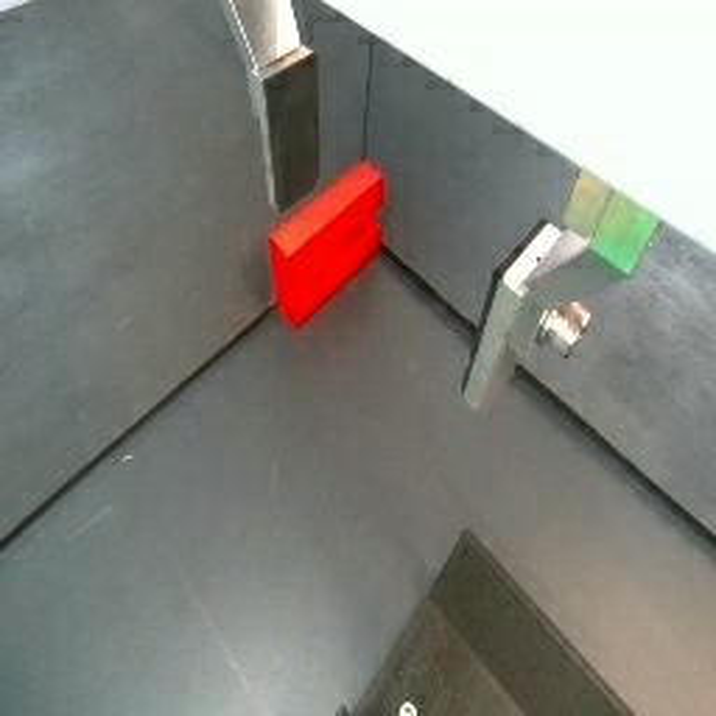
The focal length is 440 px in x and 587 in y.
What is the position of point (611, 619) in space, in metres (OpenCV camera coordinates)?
(0.158, 0.117, 0.263)

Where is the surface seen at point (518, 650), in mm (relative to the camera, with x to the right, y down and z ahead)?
(92, 118, 235)

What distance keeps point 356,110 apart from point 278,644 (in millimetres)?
334

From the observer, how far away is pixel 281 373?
1.133ft

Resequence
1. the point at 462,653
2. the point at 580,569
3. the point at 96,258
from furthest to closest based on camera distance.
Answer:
the point at 96,258, the point at 580,569, the point at 462,653

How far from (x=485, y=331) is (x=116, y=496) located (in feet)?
0.915

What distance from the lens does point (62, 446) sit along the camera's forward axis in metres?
0.295

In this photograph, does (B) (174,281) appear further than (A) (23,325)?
Yes

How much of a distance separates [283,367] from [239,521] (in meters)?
0.097

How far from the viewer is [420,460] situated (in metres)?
0.311

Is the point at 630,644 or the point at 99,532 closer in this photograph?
the point at 630,644

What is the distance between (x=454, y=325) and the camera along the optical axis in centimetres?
36.6

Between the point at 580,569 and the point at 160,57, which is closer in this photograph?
the point at 580,569

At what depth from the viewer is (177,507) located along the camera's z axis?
296 millimetres

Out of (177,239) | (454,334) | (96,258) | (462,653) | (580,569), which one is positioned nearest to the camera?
(462,653)

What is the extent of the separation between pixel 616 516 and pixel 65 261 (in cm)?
39.0

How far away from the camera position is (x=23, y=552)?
0.926ft

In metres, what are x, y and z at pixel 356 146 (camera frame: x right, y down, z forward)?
(0.006, -0.148, 0.402)

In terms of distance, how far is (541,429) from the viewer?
32.2 centimetres

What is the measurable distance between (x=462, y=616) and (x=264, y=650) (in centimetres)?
11.7

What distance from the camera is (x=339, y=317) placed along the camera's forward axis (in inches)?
14.56

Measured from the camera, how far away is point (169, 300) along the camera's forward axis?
325mm

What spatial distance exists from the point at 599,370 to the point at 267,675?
26.6 cm
